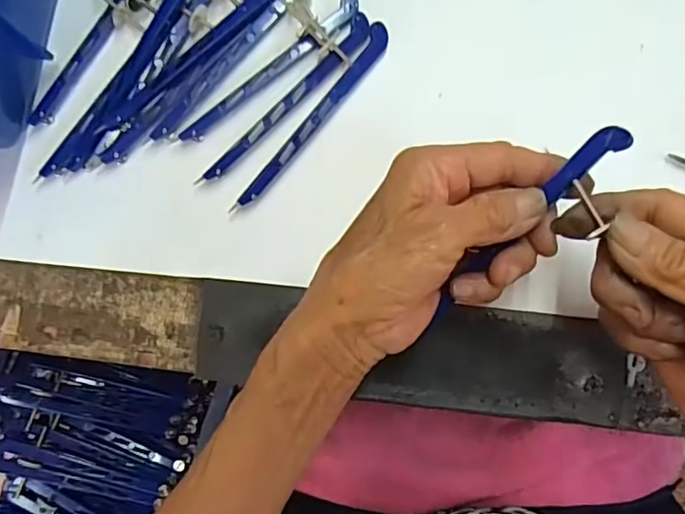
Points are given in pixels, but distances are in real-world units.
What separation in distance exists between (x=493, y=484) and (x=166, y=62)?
1.010 feet

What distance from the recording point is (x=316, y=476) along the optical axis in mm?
363

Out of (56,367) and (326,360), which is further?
(56,367)

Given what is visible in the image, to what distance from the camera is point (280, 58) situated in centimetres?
31.6

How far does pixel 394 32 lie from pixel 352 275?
165 millimetres

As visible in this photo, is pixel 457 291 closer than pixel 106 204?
Yes

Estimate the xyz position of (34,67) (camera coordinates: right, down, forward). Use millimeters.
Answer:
(-169, -104, 328)

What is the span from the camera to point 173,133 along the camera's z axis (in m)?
0.32

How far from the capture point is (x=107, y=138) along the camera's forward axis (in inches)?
12.28

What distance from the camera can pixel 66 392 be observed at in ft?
1.33

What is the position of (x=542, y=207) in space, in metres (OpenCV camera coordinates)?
(0.082, -0.020, 0.235)

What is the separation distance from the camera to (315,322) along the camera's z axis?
0.714 ft

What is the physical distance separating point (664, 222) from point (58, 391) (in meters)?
0.38

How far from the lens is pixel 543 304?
0.28 meters

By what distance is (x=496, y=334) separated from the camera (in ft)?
0.93

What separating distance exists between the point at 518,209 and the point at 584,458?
0.20 meters

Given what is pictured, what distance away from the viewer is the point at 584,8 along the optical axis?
0.31 meters

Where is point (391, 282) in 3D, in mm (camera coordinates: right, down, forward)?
(18, 9, 211)

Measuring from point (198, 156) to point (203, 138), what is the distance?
1.1 cm

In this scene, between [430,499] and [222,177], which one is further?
[430,499]

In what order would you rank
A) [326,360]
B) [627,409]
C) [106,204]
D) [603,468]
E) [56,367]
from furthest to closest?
[56,367], [603,468], [106,204], [627,409], [326,360]

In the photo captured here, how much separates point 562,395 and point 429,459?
0.324 feet

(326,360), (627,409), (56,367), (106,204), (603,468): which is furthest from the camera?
(56,367)
